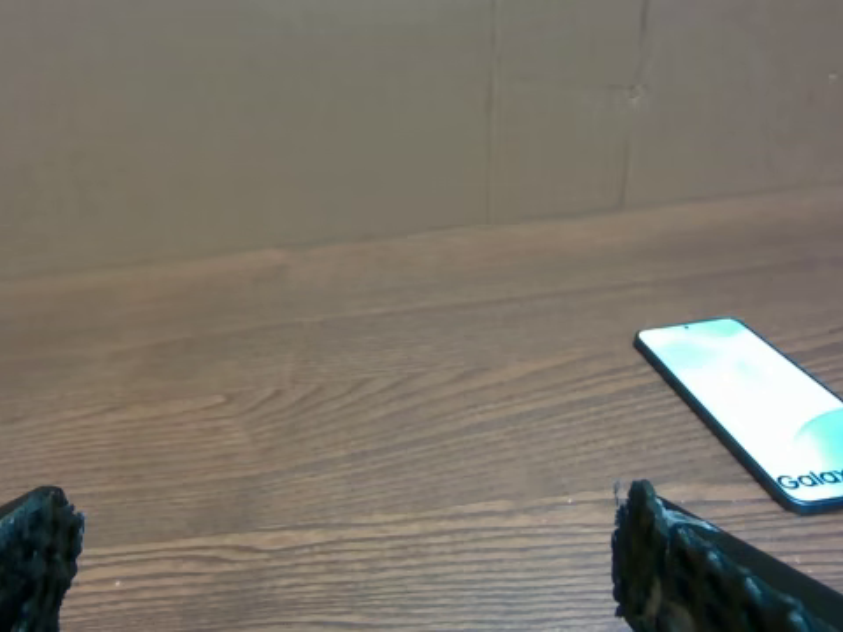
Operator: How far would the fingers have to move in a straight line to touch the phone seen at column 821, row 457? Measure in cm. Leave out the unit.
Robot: 31.3
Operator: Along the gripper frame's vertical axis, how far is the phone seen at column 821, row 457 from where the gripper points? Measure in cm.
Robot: down by 12.0
